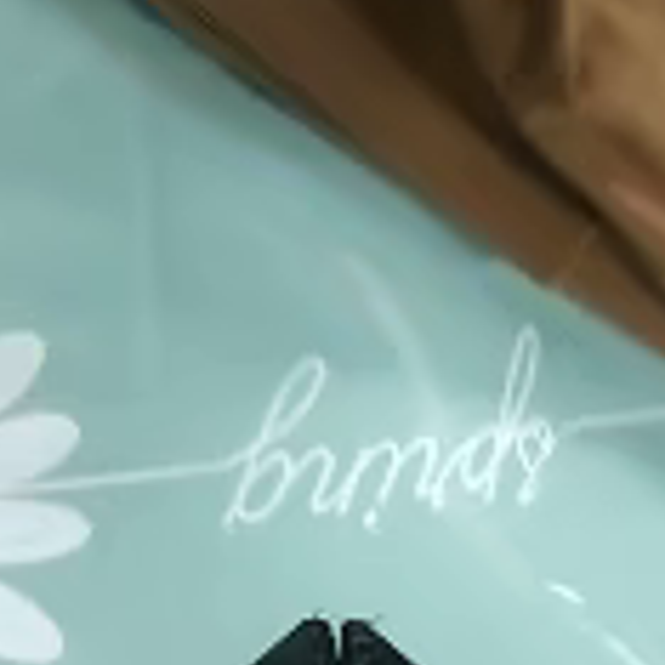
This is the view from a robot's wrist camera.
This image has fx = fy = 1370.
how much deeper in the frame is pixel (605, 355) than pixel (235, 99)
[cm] 5.0 cm
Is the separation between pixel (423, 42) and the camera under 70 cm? yep
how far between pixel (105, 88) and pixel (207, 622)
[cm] 12.3 cm
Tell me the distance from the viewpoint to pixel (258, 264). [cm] 32.5 cm
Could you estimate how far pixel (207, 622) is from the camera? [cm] 31.3 cm
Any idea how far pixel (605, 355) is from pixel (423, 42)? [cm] 9.7 cm
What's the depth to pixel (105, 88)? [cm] 30.9 cm
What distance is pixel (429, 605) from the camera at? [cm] 34.2 cm
